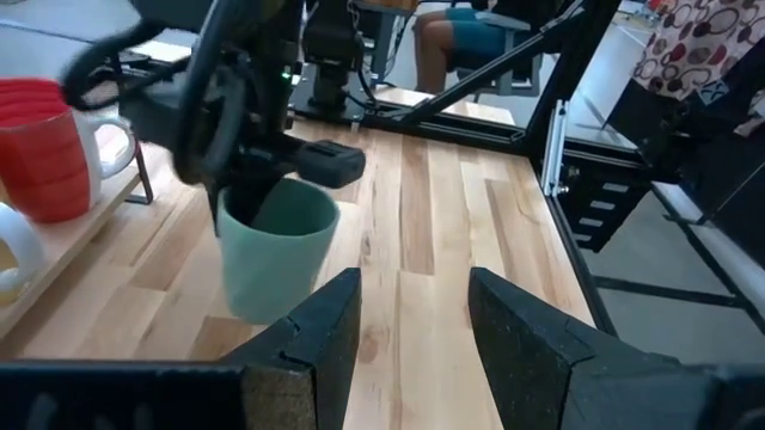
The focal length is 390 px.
Operator: Compute the lateral displacement of the red mug from the center of the fingertips. A rough figure will do.
Robot: 28 cm to the left
Operator: What's the spacing between the jaw tips and the white handle at (112, 167)? A rough figure will do.
Robot: 37 cm
Operator: Compute the depth of the red mug in camera coordinates. A rough figure will do.
Robot: 31 cm
